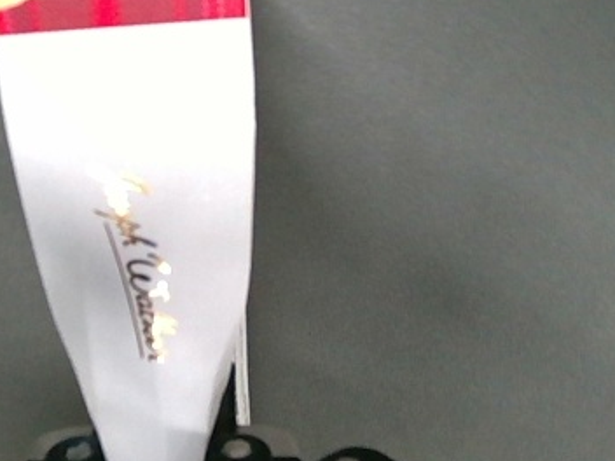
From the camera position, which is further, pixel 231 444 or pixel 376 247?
pixel 376 247

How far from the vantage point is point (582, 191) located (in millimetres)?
196

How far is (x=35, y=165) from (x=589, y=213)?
15.3 centimetres

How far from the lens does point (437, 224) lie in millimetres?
196

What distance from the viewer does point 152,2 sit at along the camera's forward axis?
0.098 meters

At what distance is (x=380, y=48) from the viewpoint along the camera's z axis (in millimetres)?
181

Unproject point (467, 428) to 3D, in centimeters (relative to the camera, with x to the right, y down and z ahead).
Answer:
(4.6, 5.8, 21.4)

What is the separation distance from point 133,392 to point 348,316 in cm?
10.0

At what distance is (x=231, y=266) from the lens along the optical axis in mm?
112

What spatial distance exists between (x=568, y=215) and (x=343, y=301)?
0.217 feet

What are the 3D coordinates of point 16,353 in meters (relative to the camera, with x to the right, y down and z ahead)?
(-0.088, 0.037, 0.198)

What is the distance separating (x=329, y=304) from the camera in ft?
0.656

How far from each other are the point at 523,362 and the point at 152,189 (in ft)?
0.468

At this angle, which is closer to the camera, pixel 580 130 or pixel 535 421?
pixel 580 130

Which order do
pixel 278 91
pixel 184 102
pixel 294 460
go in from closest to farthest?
pixel 184 102, pixel 294 460, pixel 278 91

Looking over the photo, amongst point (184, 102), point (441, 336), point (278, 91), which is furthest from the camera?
point (441, 336)

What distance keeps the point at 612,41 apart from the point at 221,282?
13.3 centimetres

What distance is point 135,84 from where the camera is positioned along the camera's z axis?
3.94 inches

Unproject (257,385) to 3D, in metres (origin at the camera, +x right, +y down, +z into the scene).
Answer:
(-0.015, 0.045, 0.205)

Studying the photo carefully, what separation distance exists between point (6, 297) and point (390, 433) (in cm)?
12.1

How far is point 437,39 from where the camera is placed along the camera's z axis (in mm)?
182

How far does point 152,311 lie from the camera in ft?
0.351

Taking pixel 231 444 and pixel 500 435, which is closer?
pixel 231 444
